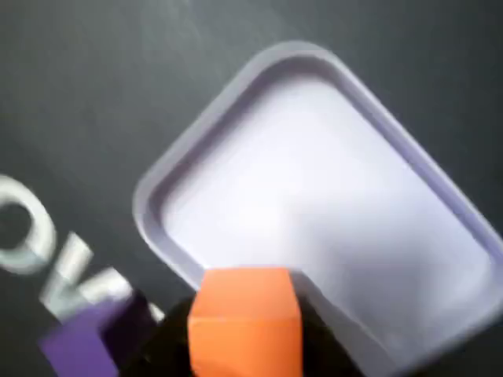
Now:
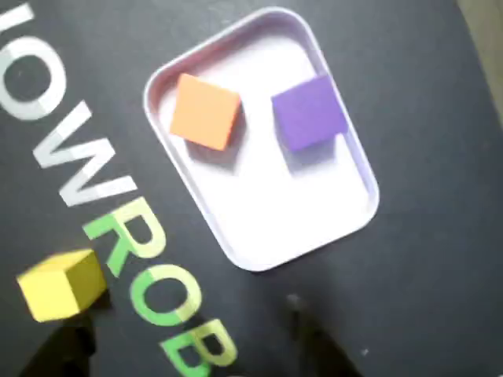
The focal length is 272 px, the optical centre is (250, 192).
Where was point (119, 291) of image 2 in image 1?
out of view
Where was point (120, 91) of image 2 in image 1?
[111, 209]
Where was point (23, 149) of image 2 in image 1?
[27, 298]
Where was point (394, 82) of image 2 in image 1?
[489, 87]
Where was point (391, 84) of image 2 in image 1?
[484, 90]
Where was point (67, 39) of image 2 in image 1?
[33, 166]
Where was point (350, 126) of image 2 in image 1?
[442, 175]
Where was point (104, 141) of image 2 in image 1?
[111, 271]
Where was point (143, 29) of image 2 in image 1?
[114, 127]
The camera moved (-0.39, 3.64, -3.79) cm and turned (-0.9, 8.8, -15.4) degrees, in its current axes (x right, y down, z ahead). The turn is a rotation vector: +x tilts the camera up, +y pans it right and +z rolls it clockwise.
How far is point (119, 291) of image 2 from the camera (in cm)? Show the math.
Same point in image 1: out of view, so can't triangulate
Depth by eye ≈ 15.5 cm
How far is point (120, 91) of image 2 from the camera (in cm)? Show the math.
Same point in image 1: (111, 209)
Lens distortion: small
Corrected for the turn = (111, 209) rotated by (0.9, -8.8, 15.4) degrees = (55, 159)
Shift in y = 159 − 91 = 68 px
Pixels from centre = 159 − 192 = -33 px
Depth = (focal length × move down − pixels from centre × move ahead) ÷ shift = (272 × 3.64 − (-33) × (-3.79)) ÷ 68 = (990.08 − 125.07) ÷ 68 = 865.01 ÷ 68 = 12.7 cm
